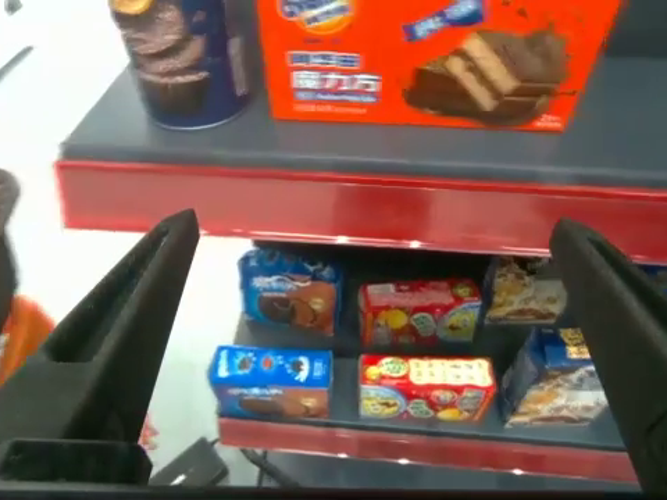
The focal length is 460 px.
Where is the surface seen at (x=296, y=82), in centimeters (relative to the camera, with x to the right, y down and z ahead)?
(-2.0, -9.2, 25.2)

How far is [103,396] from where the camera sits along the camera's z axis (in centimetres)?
7.8

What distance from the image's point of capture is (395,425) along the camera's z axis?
20.86 inches

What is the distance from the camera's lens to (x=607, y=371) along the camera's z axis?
100 millimetres

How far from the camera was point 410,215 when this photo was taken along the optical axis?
0.811 feet

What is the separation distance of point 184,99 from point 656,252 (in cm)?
27.2

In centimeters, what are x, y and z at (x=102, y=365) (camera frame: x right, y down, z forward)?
(-4.0, 2.0, 7.9)

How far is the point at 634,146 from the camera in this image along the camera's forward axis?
24.9 centimetres

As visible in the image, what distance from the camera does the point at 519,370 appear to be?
50.0 cm

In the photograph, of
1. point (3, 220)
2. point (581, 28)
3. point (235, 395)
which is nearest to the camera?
point (581, 28)

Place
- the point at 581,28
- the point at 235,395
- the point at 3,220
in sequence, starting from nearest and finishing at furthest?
1. the point at 581,28
2. the point at 3,220
3. the point at 235,395

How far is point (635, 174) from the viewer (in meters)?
0.234

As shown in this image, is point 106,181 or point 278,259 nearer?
point 106,181

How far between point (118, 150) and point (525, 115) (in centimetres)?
22.9

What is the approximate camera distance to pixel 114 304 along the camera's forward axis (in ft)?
0.307

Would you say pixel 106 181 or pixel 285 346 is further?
pixel 285 346

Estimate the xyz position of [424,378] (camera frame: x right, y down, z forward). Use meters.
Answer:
(0.101, 0.143, 0.502)

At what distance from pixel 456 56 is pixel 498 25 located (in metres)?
0.023

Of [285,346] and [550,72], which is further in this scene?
[285,346]

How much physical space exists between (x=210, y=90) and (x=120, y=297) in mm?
189

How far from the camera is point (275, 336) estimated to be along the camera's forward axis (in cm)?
63.9

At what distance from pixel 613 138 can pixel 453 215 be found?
10.3cm

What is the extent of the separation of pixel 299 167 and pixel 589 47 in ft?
0.512
